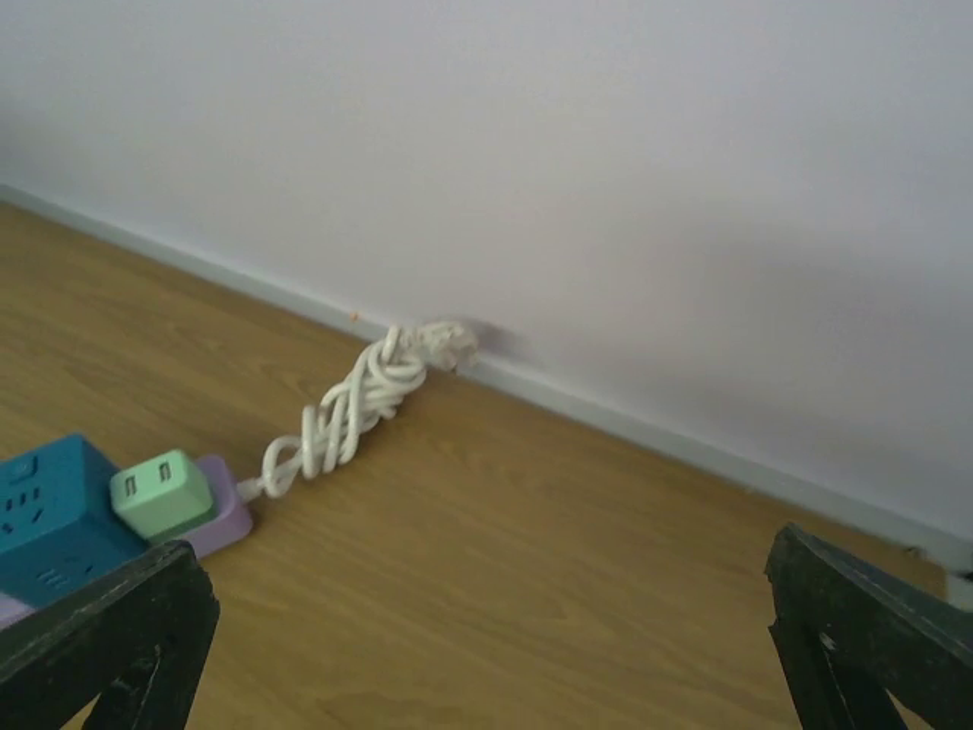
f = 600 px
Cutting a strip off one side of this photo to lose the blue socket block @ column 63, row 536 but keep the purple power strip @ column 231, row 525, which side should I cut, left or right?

left

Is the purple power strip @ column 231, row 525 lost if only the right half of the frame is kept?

yes

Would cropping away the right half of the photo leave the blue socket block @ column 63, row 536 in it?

yes

